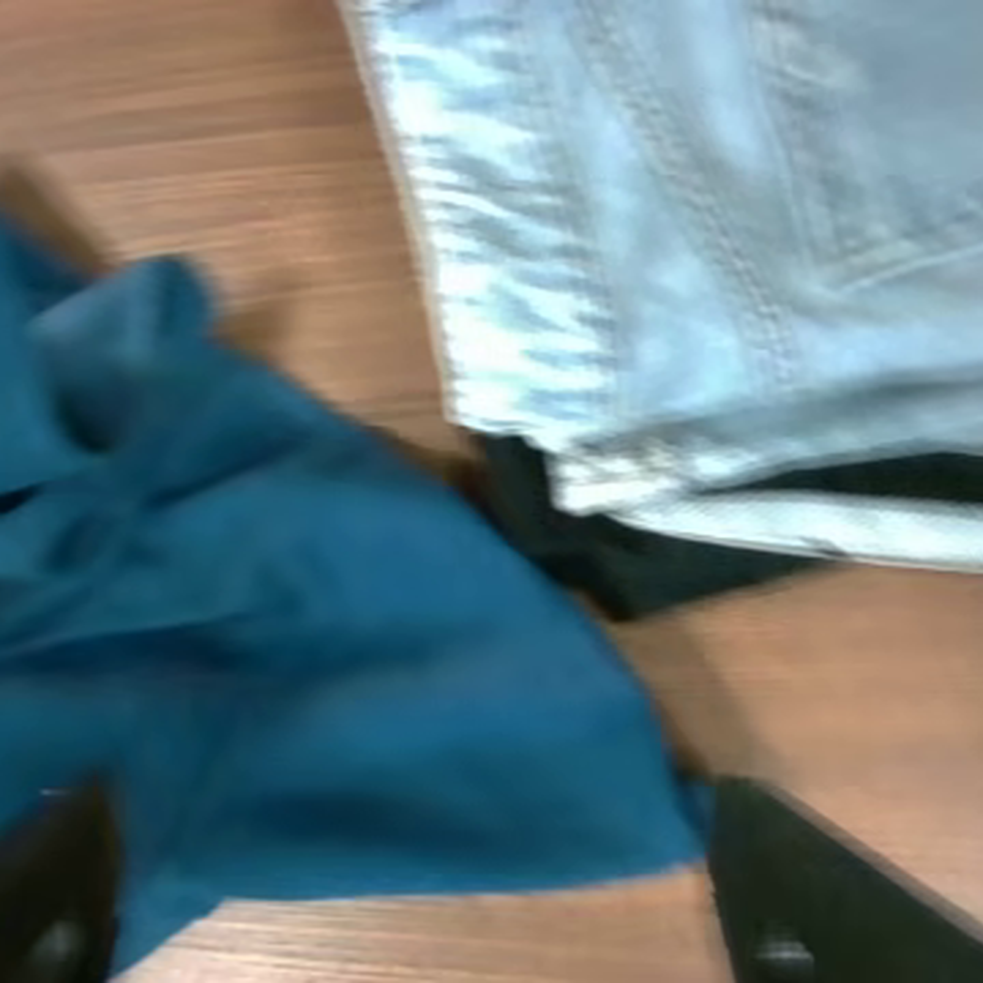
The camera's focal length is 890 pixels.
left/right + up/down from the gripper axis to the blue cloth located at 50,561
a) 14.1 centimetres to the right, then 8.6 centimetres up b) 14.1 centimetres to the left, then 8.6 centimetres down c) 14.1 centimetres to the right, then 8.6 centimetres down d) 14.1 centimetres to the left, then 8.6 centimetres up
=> b
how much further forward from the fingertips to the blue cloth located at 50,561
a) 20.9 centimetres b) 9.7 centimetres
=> a
